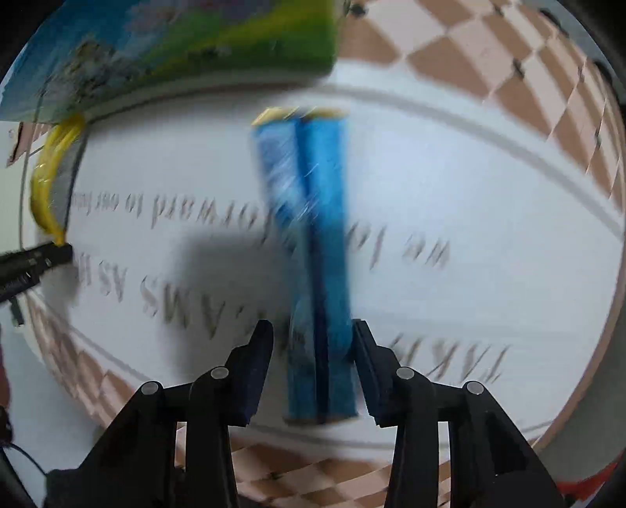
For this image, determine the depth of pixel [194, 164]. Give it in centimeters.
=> 11.0 cm.
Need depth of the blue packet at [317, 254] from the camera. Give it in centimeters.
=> The blue packet at [317, 254] sits about 10.5 cm away.
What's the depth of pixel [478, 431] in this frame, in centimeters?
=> Looks like 4.2 cm.
